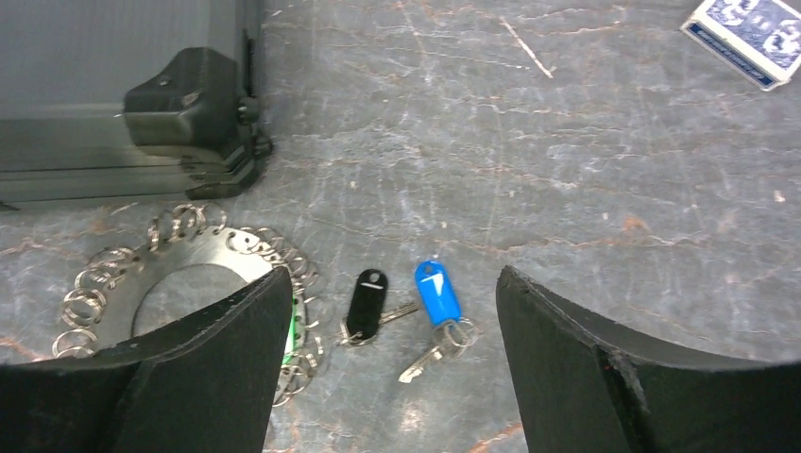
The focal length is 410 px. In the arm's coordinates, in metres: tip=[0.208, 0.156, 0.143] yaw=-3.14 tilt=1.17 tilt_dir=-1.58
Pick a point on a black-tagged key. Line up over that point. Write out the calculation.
Black-tagged key: at (363, 321)
Where the gripper would land: (388, 307)
Gap right in the picture ≈ -0.017 m
Gap up in the picture ≈ -0.010 m
Picture right, in the arm's axes = (cos(yaw), sin(yaw)) = (cos(-3.14), sin(-3.14)) = (-1.000, -0.002)
Picture up, in the arm's axes = (-sin(yaw), cos(yaw)) = (0.002, -1.000)
Move = gap right × picture right + gap up × picture up = -0.017 × (-1.000, -0.002) + (-0.010) × (0.002, -1.000) = (0.017, 0.010) m
Goal = tip + move = (0.208, 0.156) + (0.017, 0.010) = (0.225, 0.166) m
Distance to move = √(0.017² + 0.010²) = 0.01972 m
Lined up before moving (within 0.02 m)? 0.01972 < 0.02, so yes
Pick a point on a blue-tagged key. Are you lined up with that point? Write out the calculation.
Blue-tagged key: at (432, 280)
Where the gripper would land: (388, 307)
Gap right in the picture ≈ 0.029 m
Gap up in the picture ≈ 0.018 m
Picture right, in the arm's axes = (cos(yaw), sin(yaw)) = (cos(-3.14), sin(-3.14)) = (-1.000, -0.002)
Picture up, in the arm's axes = (-sin(yaw), cos(yaw)) = (0.002, -1.000)
Move = gap right × picture right + gap up × picture up = 0.029 × (-1.000, -0.002) + 0.018 × (0.002, -1.000) = (-0.029, -0.018) m
Goal = tip + move = (0.208, 0.156) + (-0.029, -0.018) = (0.179, 0.138) m
Distance to move = √((-0.029)² + (-0.018)²) = 0.034 m
Lined up (within 0.02 m)? 0.034 ≥ 0.02, so no
